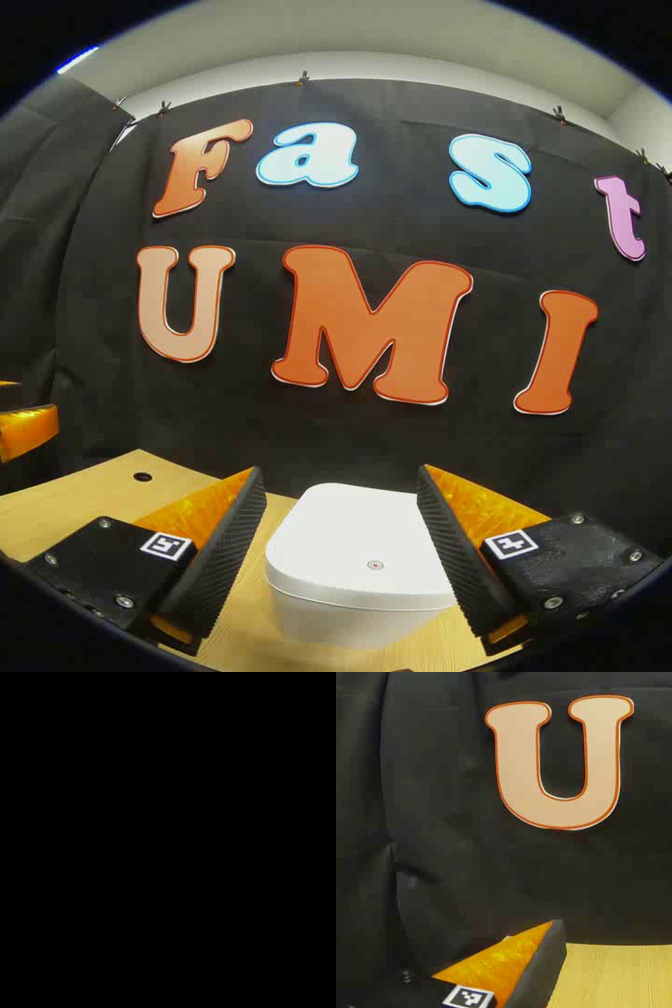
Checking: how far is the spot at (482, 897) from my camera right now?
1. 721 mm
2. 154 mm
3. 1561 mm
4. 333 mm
1
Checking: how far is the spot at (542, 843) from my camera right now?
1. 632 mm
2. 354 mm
1
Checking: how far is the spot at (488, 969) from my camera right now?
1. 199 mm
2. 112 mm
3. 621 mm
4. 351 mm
2
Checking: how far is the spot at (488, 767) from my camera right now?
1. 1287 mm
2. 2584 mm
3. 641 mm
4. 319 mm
3
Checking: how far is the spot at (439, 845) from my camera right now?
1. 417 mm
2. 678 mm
2
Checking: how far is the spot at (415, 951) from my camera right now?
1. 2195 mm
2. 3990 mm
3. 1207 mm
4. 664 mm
4
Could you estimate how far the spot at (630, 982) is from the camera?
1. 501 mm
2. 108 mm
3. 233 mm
1
